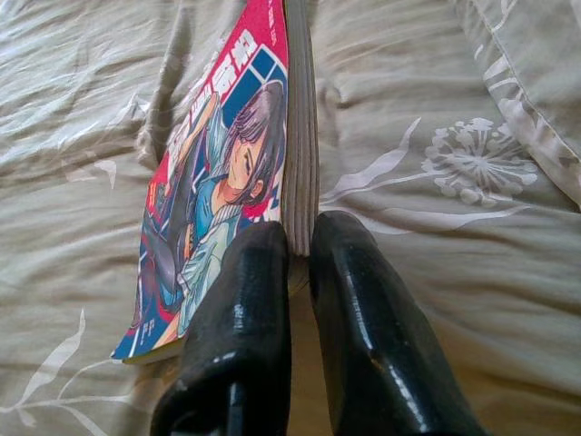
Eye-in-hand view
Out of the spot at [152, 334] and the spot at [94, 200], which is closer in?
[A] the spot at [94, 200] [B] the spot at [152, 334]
[B]
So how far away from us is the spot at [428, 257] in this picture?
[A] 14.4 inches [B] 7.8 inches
[B]
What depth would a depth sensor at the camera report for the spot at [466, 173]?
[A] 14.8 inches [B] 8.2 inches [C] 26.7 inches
[B]
